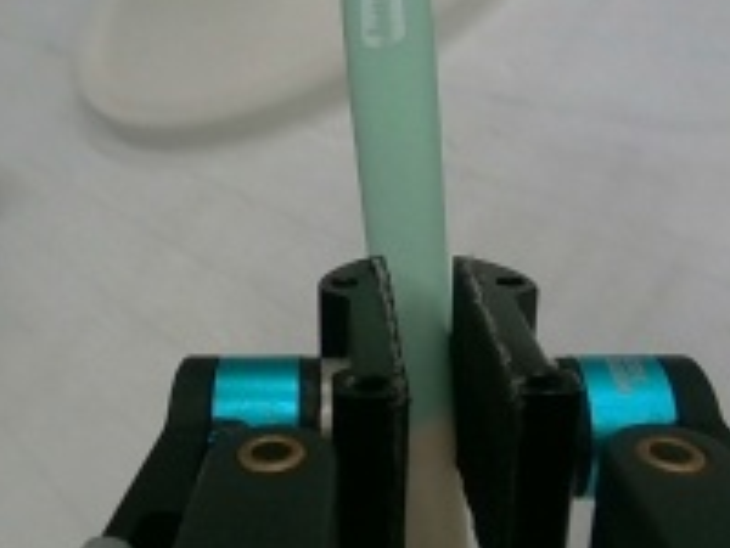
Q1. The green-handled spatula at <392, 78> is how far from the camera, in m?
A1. About 0.118 m.

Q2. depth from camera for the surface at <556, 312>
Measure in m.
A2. About 0.166 m.

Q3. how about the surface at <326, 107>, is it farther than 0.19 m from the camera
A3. Yes.

